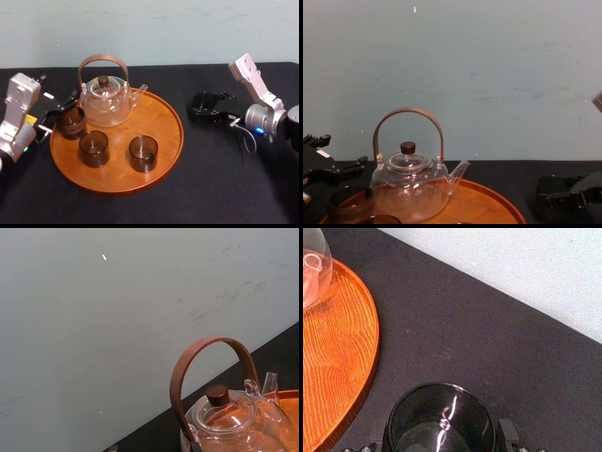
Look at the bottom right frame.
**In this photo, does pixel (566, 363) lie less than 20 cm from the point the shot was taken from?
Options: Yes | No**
No

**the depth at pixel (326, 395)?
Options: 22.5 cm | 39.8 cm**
22.5 cm

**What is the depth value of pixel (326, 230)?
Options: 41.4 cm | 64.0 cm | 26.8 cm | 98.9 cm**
41.4 cm

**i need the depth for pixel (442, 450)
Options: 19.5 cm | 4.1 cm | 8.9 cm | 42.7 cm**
19.5 cm

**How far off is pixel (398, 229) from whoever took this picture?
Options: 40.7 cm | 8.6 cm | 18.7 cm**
40.7 cm

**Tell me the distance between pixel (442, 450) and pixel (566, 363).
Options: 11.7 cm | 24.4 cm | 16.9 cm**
16.9 cm

